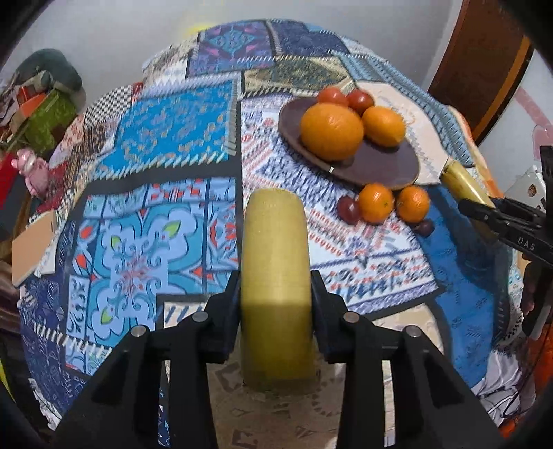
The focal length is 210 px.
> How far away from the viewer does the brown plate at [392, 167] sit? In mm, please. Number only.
231
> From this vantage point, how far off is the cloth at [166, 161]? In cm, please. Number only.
21.2
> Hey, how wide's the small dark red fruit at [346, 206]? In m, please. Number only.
0.026
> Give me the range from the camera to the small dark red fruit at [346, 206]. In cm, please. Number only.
17.8
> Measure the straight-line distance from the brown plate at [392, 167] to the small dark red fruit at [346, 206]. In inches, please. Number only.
4.4
